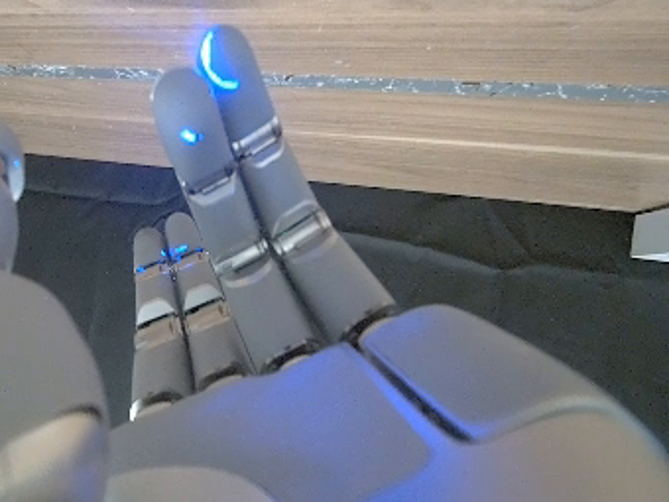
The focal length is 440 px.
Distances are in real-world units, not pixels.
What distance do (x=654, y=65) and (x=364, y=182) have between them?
0.948 feet

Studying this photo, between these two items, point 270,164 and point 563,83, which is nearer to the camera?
point 270,164

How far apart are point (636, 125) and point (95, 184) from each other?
54.7 cm

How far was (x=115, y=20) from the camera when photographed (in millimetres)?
242

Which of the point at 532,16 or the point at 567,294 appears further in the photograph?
the point at 567,294

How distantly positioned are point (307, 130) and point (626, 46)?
20.7 cm

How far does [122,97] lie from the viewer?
1.141 ft

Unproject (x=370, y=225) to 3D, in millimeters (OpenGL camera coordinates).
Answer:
(36, 27, -563)

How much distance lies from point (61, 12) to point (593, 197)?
503 mm

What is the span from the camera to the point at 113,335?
0.524 m

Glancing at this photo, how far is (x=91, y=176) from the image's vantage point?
552 millimetres

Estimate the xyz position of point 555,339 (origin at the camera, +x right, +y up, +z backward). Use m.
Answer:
(0.224, -0.090, -0.554)

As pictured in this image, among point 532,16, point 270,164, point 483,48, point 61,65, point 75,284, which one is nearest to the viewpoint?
point 270,164

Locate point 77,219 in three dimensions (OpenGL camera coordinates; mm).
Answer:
(-353, 42, -544)

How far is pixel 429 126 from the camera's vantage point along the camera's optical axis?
374 mm

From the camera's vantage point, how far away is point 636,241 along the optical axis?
1.854 ft

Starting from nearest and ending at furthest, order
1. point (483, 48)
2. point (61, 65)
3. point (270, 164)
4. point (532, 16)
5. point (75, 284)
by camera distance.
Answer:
point (270, 164)
point (532, 16)
point (483, 48)
point (61, 65)
point (75, 284)

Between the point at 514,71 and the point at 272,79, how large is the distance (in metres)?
0.140

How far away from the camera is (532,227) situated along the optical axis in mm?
571

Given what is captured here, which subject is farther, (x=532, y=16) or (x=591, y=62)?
(x=591, y=62)

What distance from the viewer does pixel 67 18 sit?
9.43 inches

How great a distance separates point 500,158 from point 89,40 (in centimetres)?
34.3

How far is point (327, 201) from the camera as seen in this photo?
564 millimetres
